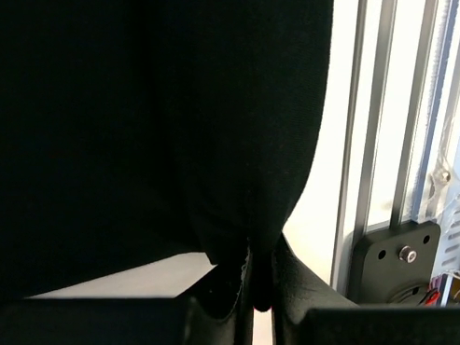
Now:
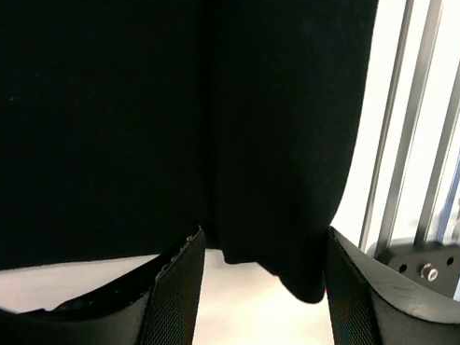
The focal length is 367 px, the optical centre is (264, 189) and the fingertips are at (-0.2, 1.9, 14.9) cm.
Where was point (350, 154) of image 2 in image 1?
[314, 139]
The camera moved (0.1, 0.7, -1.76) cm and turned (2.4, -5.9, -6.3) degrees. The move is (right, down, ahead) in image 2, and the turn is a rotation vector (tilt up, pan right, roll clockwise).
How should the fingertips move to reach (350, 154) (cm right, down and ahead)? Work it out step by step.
Same point in image 1: (314, 139)
Lens distortion: small
Without the rotation = (314, 139) rotated by (-2.4, 5.9, 6.3) degrees = (357, 162)
Parallax in y = 162 − 154 = 8 px, too small to triangulate
Depth ≈ 16.4 cm
Right of the camera = (x − centre x) × depth / focal length = (350 − 264) × 16.4 / 367 = 3.8 cm
Down from the camera = (y − centre y) × depth / focal length = (154 − 189) × 16.4 / 367 = -1.6 cm
Offset = (right, down, depth) − fingertips = (3.8, -1.6, 16.4) − (-0.2, 1.9, 14.9) = (4.0, -3.5, 1.5) cm
Between the fingers? no
